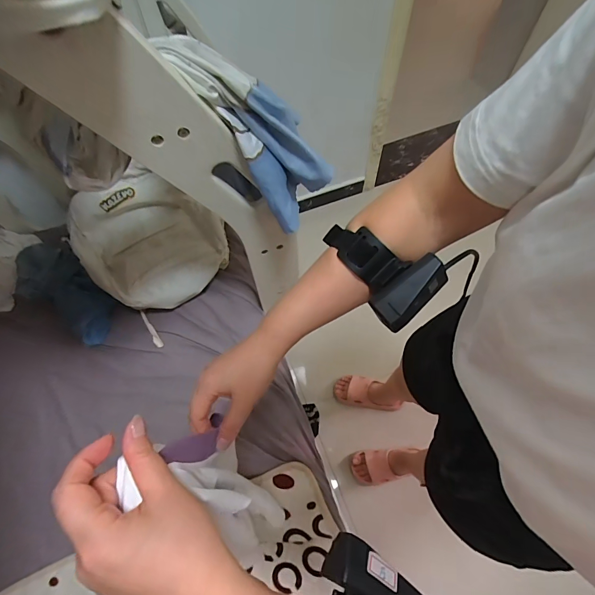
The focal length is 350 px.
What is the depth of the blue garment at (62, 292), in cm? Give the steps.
Edge pixels: (17, 256), (111, 325)
True span ≈ 29.7 cm
Span in the image = √((111 - 17)² + (325 - 256)²) = 117 px
Depth = focal length × true span / span in the image = 350 × 29.7 / 117 = 88.8 cm
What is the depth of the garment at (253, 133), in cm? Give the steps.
Edge pixels: (160, 36), (297, 228)
True span ≈ 31.0 cm
Span in the image = √((297 - 160)² + (228 - 36)²) = 236 px
Depth = focal length × true span / span in the image = 350 × 31.0 / 236 = 46.0 cm
